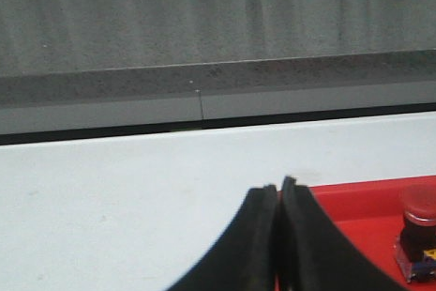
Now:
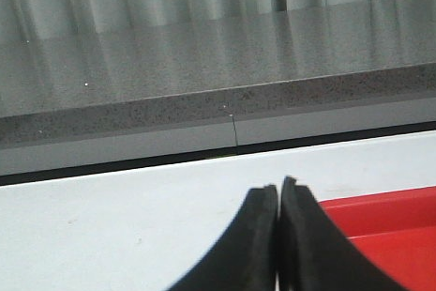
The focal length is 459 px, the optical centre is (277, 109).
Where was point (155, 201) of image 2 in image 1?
[117, 176]
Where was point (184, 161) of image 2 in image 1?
[147, 133]
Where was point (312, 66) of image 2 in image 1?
[282, 43]
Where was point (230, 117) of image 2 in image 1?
[196, 92]
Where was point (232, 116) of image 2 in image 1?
[198, 92]
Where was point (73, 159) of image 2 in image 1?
[31, 125]
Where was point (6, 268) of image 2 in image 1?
out of view
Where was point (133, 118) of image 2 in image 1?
[96, 88]
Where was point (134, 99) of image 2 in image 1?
[97, 68]
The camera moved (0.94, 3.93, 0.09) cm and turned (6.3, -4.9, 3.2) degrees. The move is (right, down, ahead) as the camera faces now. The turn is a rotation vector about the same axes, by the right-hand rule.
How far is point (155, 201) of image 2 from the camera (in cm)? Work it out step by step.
In image 1: (117, 176)
Lens distortion: small
Without the rotation = (117, 176) rotated by (-6.3, 4.9, -3.2) degrees = (162, 234)
Parallax in y = 234 - 201 = 33 px
Pixels from centre = 234 - 109 = 125 px
Depth = (focal length * move down - pixels from centre * move ahead) / parallax = (459 * 3.93 - 125 * 0.09) / 33 = (1803.87 - 11.25) / 33 = 1792.62 / 33 = 54.3 cm
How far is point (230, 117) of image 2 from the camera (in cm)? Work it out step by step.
In image 1: (196, 92)
Lens distortion: small
Without the rotation = (196, 92) rotated by (-6.3, 4.9, -3.2) degrees = (236, 146)
Parallax in y = 146 - 117 = 29 px
Pixels from centre = 146 - 109 = 37 px
Depth = (focal length * move down - pixels from centre * move ahead) / parallax = (459 * 3.93 - 37 * 0.09) / 29 = (1803.87 - 3.33) / 29 = 1800.54 / 29 = 62.1 cm
